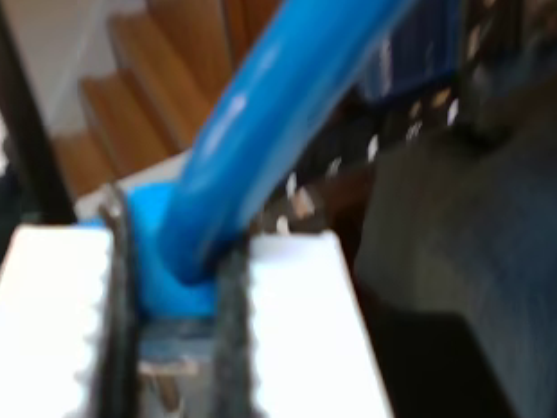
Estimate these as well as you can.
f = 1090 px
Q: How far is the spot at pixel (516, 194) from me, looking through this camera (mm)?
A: The spot at pixel (516, 194) sits about 1095 millimetres away.
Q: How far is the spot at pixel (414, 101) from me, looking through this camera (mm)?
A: The spot at pixel (414, 101) sits about 532 millimetres away.
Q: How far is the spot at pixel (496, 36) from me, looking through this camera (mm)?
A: The spot at pixel (496, 36) sits about 517 millimetres away.
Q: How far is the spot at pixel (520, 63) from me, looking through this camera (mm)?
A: The spot at pixel (520, 63) sits about 528 millimetres away.
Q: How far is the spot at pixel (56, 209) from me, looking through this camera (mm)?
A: The spot at pixel (56, 209) sits about 455 millimetres away.
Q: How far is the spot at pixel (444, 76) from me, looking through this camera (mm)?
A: The spot at pixel (444, 76) sits about 528 millimetres away.
